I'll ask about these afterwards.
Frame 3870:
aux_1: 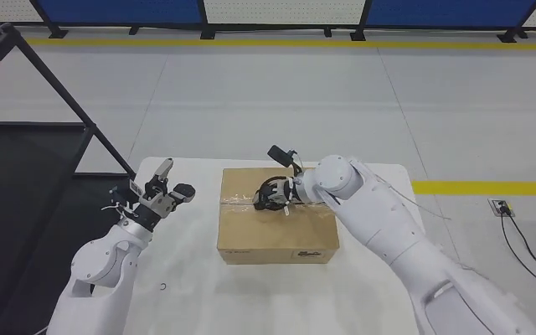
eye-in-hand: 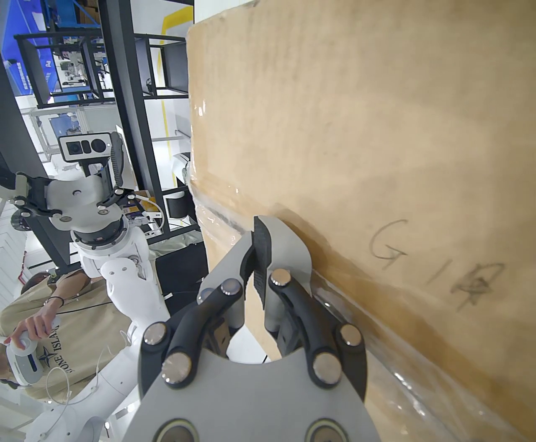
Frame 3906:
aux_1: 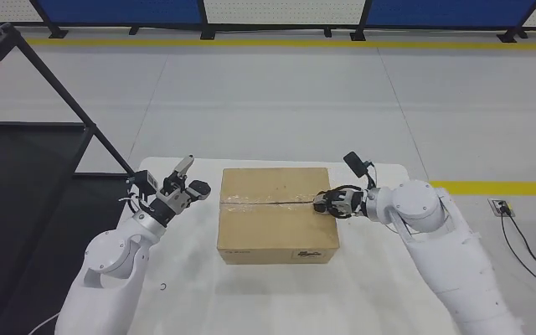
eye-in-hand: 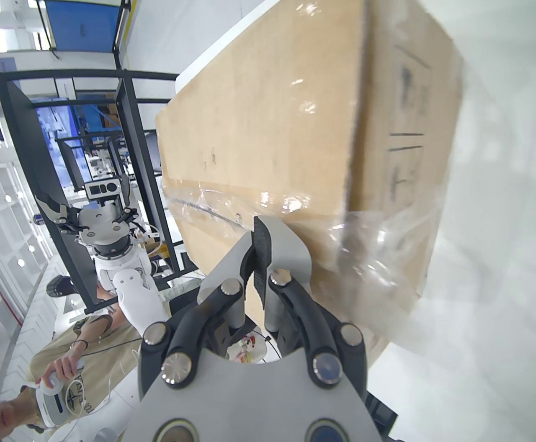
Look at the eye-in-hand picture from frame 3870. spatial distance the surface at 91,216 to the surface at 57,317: 27.3 inches.
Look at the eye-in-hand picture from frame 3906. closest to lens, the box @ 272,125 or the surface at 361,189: The surface at 361,189.
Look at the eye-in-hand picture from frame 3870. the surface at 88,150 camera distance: 10.1 inches.
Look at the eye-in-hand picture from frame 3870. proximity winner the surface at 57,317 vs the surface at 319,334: The surface at 319,334.
